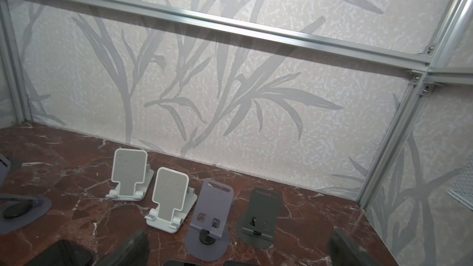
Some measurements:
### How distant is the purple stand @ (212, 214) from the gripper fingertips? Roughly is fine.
~24 centimeters

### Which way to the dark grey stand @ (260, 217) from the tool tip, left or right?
right

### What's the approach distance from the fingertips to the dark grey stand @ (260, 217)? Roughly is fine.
~18 centimeters

